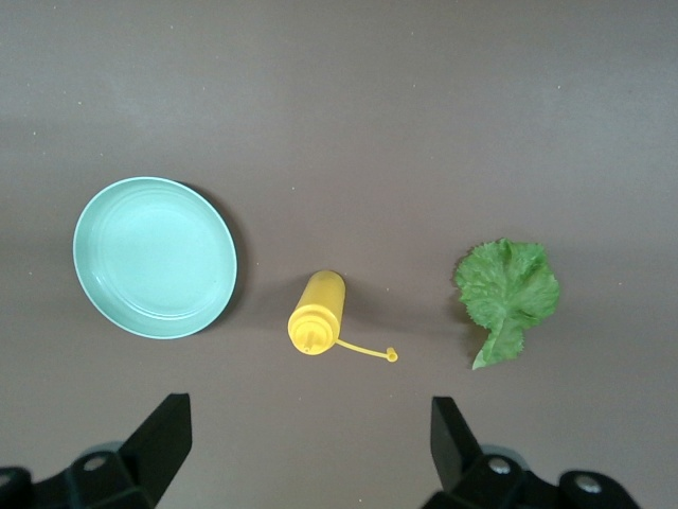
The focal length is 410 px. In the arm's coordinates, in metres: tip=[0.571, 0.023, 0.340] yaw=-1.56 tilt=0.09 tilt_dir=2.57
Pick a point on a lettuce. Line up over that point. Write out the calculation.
Lettuce: pixel (506, 288)
Going straight down, the gripper lands at: (343, 252)
Offset right in the picture ~ 0.195 m
Offset up in the picture ~ -0.044 m
Picture right, in the arm's axes = (cos(yaw), sin(yaw)) = (cos(-1.56), sin(-1.56)) = (0.011, -1.000)
Picture up, in the arm's axes = (-sin(yaw), cos(yaw)) = (1.000, 0.011)
Move = offset right * picture right + offset up * picture up = 0.195 * (0.011, -1.000) + (-0.044) * (1.000, 0.011) = (-0.042, -0.195) m
Goal = tip + move = (0.571, 0.023) + (-0.042, -0.195) = (0.529, -0.172) m
Distance to move = sqrt((-0.042)**2 + (-0.195)**2) = 0.199 m
Lined up to begin with (within 0.02 m)? 0.199 >= 0.02, so no
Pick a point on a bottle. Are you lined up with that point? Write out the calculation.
Bottle: pixel (317, 315)
Going straight down, the gripper lands at: (343, 252)
Offset right in the picture ~ -0.019 m
Offset up in the picture ~ -0.032 m
Picture right, in the arm's axes = (cos(yaw), sin(yaw)) = (cos(-1.56), sin(-1.56)) = (0.011, -1.000)
Picture up, in the arm's axes = (-sin(yaw), cos(yaw)) = (1.000, 0.011)
Move = offset right * picture right + offset up * picture up = -0.019 * (0.011, -1.000) + (-0.032) * (1.000, 0.011) = (-0.032, 0.019) m
Goal = tip + move = (0.571, 0.023) + (-0.032, 0.019) = (0.539, 0.042) m
Distance to move = sqrt((-0.032)**2 + 0.019**2) = 0.037 m
Lined up (within 0.02 m)? 0.037 >= 0.02, so no
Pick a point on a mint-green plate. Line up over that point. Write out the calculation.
Mint-green plate: pixel (153, 258)
Going straight down, the gripper lands at: (343, 252)
Offset right in the picture ~ -0.236 m
Offset up in the picture ~ -0.005 m
Picture right, in the arm's axes = (cos(yaw), sin(yaw)) = (cos(-1.56), sin(-1.56)) = (0.011, -1.000)
Picture up, in the arm's axes = (-sin(yaw), cos(yaw)) = (1.000, 0.011)
Move = offset right * picture right + offset up * picture up = -0.236 * (0.011, -1.000) + (-0.005) * (1.000, 0.011) = (-0.008, 0.236) m
Goal = tip + move = (0.571, 0.023) + (-0.008, 0.236) = (0.563, 0.259) m
Distance to move = sqrt((-0.008)**2 + 0.236**2) = 0.236 m
Lined up to begin with (within 0.02 m)? 0.236 >= 0.02, so no
